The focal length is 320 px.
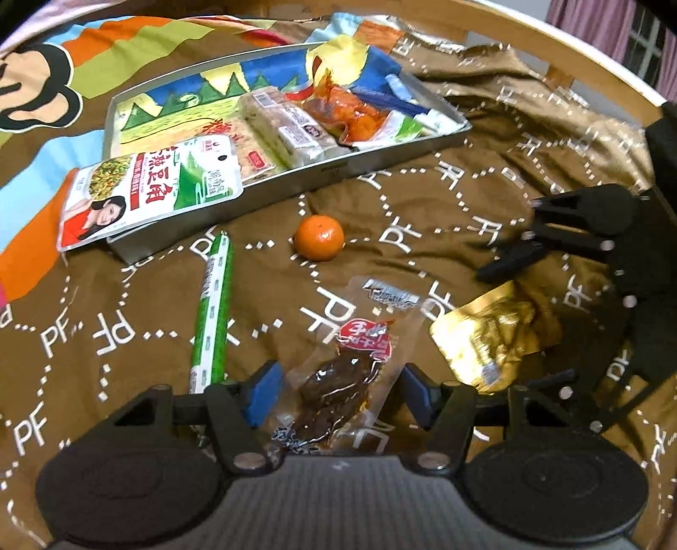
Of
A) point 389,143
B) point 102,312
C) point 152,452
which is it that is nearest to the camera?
point 152,452

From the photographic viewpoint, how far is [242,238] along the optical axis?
0.220m

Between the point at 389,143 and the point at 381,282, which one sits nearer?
the point at 381,282

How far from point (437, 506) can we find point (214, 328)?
5.73 inches

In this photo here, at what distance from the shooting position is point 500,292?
0.201 metres

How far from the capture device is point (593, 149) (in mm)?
251

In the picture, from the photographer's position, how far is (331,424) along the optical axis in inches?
5.15

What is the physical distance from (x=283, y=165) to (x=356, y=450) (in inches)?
8.35

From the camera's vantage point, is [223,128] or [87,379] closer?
[87,379]

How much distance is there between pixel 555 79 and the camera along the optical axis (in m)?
0.317

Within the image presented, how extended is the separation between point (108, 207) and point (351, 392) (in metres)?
0.214

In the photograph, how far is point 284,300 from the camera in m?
0.183

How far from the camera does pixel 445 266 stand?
207 mm

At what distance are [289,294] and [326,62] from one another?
0.363m

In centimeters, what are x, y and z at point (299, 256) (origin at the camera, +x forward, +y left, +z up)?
(21.7, 3.0, 2.6)

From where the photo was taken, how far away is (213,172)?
20.9 centimetres

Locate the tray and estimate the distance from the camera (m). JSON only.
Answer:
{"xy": [297, 174], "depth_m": 0.223}

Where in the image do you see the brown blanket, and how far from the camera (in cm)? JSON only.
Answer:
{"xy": [127, 339], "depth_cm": 15.5}

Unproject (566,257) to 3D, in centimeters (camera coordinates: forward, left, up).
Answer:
(21.8, -19.2, 3.0)
